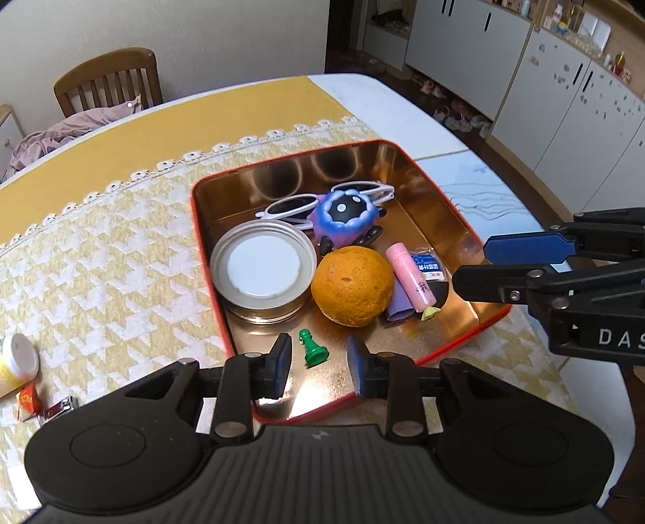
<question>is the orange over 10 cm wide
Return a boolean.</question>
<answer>false</answer>
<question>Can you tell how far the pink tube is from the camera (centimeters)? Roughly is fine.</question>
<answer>21 cm</answer>
